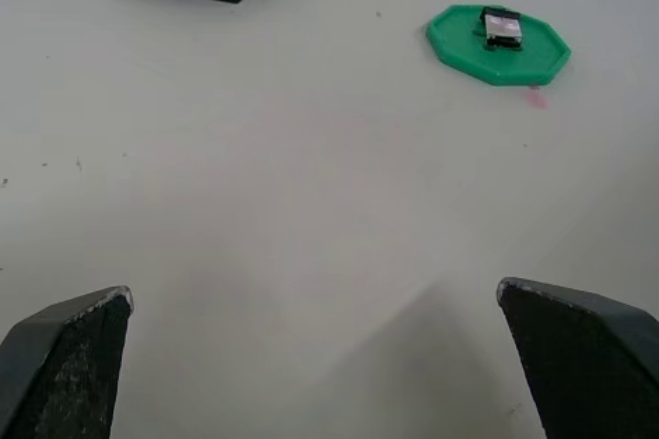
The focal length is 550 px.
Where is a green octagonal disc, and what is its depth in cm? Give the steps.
Location: (455, 32)
Endpoints: (427, 33), (566, 61)
Size in pixels = sqrt((566 - 427)^2 + (61 - 33)^2) = 142 px
True size ≈ 4.6 cm
Depth = focal length * true size / size in pixels = 550 * 4.6 / 142 = 17.8 cm
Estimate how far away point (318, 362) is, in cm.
10.9
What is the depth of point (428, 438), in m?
0.10
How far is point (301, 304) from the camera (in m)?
0.12
